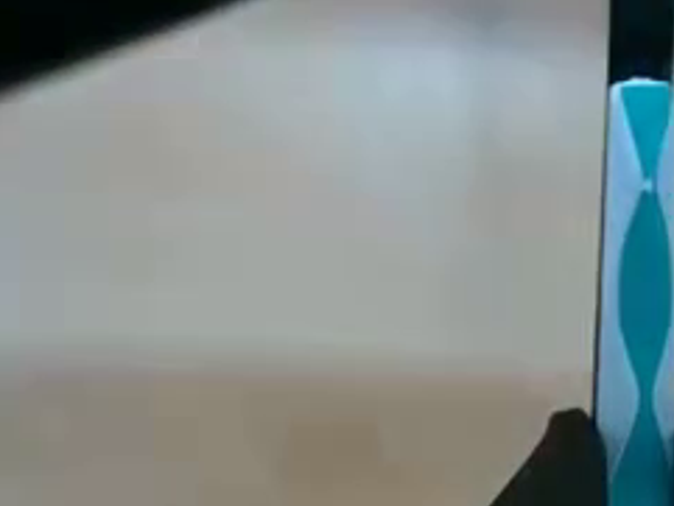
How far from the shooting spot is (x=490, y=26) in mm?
239

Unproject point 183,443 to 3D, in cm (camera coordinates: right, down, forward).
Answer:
(-3.7, 4.8, 24.1)

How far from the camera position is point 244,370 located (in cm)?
24.0

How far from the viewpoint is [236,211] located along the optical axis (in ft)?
0.800

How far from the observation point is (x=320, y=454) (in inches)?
9.27

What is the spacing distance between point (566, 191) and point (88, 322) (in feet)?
0.410

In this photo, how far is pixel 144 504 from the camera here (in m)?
0.241

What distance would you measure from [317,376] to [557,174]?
0.265ft

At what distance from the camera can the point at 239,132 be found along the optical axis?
24.5 cm

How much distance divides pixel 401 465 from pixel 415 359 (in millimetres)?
27

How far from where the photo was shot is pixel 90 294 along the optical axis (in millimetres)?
247

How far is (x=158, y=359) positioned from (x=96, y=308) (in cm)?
2.0

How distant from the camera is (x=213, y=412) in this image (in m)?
0.240

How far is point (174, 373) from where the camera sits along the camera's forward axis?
24.2 centimetres

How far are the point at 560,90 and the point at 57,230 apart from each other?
0.433ft

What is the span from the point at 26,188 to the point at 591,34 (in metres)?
0.149

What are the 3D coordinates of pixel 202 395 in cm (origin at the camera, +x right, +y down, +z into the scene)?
(-3.2, 3.6, 24.1)

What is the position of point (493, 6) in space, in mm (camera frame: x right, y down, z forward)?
(41, -65, 239)
